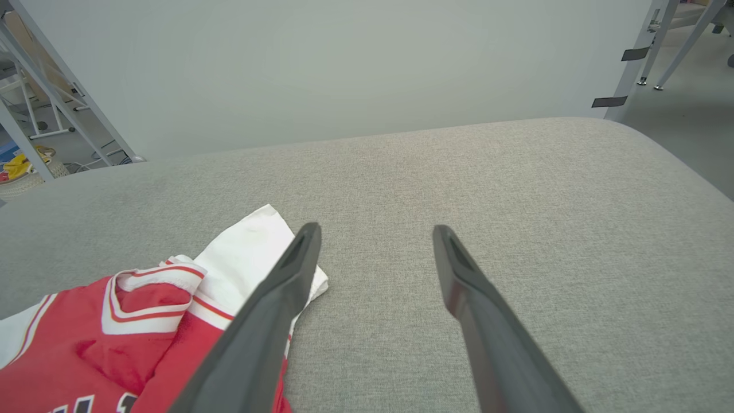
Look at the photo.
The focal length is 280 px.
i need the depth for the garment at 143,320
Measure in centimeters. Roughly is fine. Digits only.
19
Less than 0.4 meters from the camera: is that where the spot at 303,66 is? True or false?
false
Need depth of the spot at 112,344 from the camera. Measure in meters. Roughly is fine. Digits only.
0.18
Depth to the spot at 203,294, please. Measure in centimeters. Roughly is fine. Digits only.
23
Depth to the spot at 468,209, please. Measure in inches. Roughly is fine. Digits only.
11
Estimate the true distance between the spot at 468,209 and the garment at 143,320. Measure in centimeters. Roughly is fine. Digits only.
28
